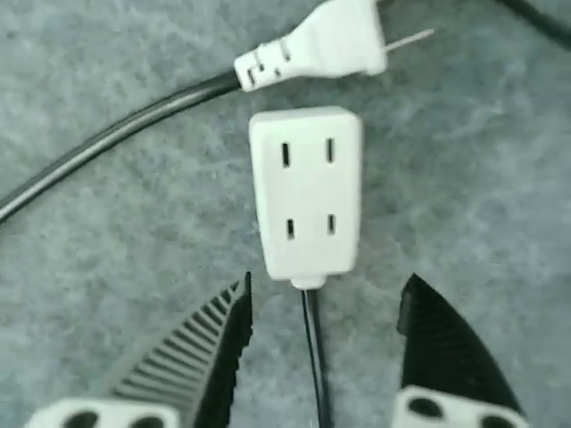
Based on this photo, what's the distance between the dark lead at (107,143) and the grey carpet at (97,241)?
0.038m
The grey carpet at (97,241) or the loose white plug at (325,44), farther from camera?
the grey carpet
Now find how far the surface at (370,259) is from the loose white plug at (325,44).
0.078m
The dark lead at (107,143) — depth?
0.125m
